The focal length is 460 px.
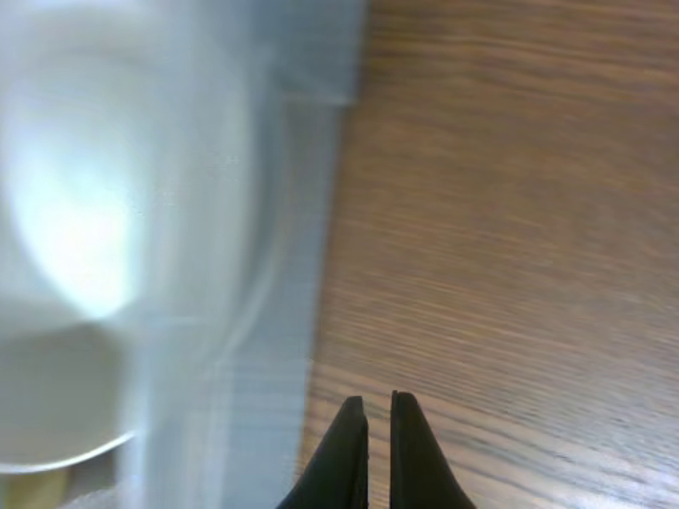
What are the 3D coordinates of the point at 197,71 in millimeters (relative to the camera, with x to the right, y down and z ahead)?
(-65, -85, 216)

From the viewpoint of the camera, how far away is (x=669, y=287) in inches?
6.75

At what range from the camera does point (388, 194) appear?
0.201 m

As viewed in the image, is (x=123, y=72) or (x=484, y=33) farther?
(x=123, y=72)

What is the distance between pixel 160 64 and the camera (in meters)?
0.214

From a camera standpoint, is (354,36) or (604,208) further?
(354,36)

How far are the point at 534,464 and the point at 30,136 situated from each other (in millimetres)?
272

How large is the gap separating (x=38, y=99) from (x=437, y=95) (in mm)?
183

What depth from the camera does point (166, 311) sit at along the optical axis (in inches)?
8.69

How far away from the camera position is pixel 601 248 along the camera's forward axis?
17.8cm

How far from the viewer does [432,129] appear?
194 mm

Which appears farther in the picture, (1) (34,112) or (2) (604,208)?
(1) (34,112)

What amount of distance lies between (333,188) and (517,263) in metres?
0.087

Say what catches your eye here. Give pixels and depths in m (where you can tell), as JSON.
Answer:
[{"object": "clear container", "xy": [290, 283]}, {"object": "bare table", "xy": [599, 212], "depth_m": 0.177}]

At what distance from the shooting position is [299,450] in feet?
0.731

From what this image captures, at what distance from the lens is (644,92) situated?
0.169 metres

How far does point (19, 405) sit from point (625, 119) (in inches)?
10.86

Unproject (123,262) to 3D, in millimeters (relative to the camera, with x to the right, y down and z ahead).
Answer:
(-99, 4, 217)
